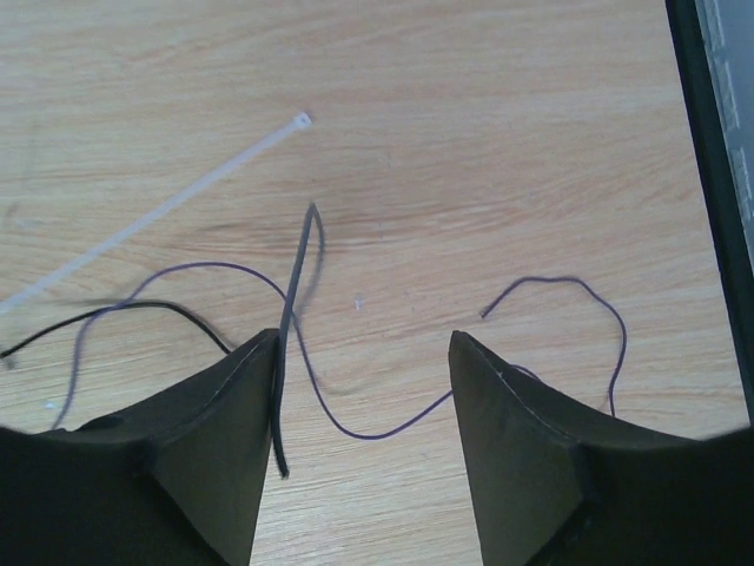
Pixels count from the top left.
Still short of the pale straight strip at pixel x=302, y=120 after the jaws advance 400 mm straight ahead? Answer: No
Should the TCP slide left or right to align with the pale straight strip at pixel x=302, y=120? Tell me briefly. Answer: Left, that's it.
